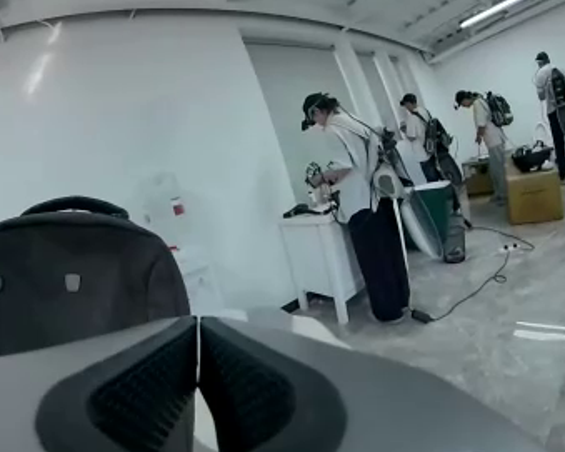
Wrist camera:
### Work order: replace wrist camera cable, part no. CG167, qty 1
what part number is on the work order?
CG167

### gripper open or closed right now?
Closed, or very nearly closed

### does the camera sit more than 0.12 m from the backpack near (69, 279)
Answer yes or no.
Yes

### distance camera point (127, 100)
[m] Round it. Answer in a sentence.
Point (127, 100) appears at a camera distance of 1.3 m.

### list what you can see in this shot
People in caps, several backpacks, a white table, cardboard boxes, a power strip with cables, and the gripper's jaws.

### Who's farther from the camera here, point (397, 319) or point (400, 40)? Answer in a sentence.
In this photo, of point (397, 319) and point (400, 40), the more distant one is point (400, 40).

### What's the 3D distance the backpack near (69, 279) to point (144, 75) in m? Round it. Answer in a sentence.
The estimated distance from point (144, 75) to the backpack near (69, 279) is 1.8 m.

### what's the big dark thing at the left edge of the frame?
It's a dark grey backpack with a top handle.

